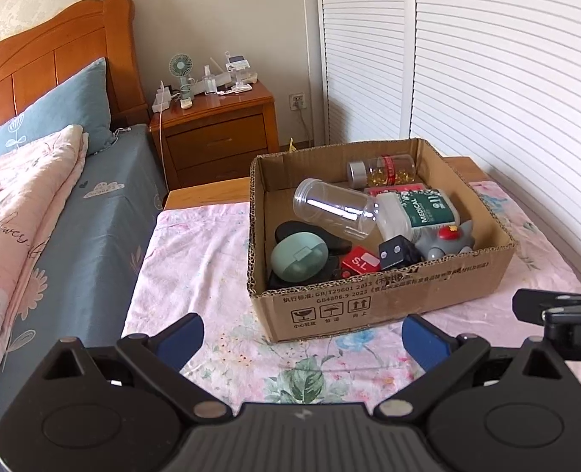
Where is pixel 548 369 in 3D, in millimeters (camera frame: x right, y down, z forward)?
(72, 37, 60)

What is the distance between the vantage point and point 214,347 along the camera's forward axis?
29.1 centimetres

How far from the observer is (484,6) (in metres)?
0.40

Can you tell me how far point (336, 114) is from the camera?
55.97 inches

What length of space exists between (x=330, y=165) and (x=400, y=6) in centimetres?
61.8

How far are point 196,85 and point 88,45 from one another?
536 millimetres

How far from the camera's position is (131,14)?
937 millimetres

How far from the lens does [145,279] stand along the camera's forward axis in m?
0.37

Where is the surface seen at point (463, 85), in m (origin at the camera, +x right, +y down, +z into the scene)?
(0.376, -0.334, 0.562)

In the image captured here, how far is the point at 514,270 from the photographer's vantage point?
0.31 meters

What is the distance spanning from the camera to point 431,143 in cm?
75.3

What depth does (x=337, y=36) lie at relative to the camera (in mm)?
1132

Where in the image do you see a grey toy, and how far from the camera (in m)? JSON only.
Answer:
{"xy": [446, 241], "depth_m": 0.256}

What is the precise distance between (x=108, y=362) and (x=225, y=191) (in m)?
0.44

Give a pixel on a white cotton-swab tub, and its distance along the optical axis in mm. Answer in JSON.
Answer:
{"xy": [421, 212], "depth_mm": 317}

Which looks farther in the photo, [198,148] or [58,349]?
[198,148]

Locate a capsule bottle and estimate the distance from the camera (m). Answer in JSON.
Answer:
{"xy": [381, 169], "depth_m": 0.412}

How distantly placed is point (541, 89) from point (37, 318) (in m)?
0.99

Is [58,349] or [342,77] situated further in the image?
[342,77]

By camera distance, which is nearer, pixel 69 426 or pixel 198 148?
pixel 69 426

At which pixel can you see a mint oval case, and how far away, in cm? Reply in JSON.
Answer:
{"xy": [298, 260], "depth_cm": 30.4}

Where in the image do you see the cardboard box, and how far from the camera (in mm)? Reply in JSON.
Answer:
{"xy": [374, 301], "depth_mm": 260}

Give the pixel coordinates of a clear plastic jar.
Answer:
(334, 214)
